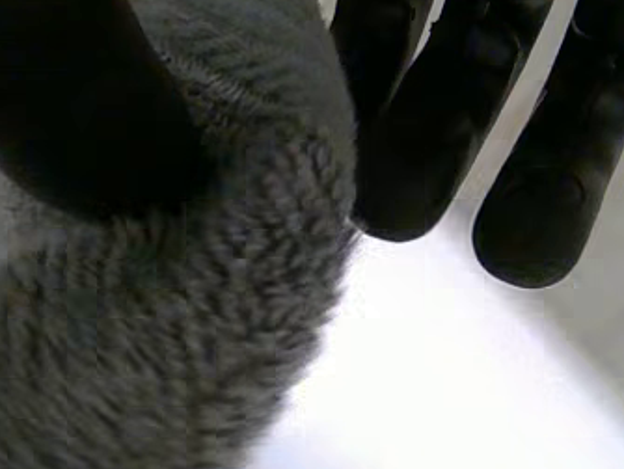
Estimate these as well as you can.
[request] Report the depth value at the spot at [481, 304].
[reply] 60.9 cm
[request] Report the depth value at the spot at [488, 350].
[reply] 55.5 cm
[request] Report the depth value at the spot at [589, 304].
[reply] 63.4 cm
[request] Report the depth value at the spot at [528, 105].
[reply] 66.3 cm
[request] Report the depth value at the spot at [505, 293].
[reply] 66.3 cm
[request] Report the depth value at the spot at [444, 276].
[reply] 60.9 cm
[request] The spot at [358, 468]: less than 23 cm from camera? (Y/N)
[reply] N
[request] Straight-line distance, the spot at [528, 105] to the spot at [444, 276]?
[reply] 17.9 cm
